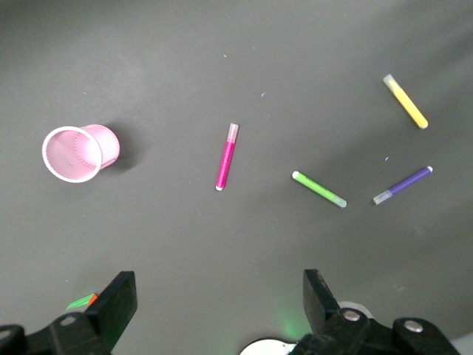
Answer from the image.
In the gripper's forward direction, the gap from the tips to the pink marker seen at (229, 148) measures 39.9 centimetres.
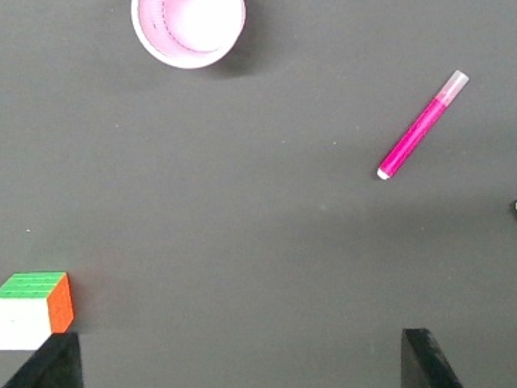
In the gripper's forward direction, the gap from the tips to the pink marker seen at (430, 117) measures 39.9 centimetres.
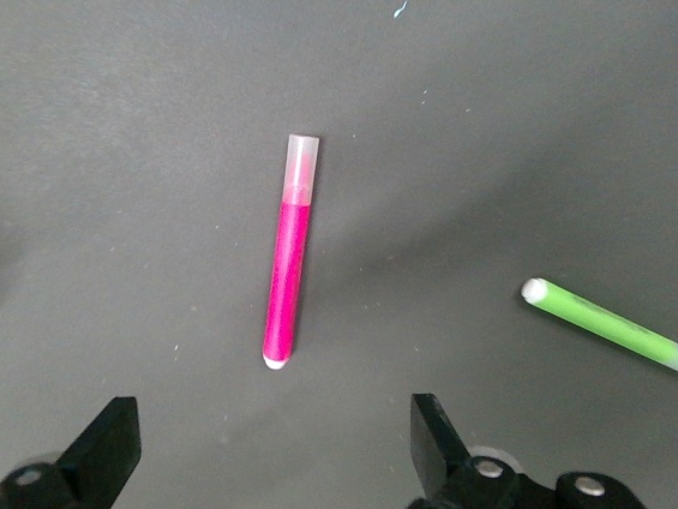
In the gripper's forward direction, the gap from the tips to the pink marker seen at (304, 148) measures 8.8 centimetres.
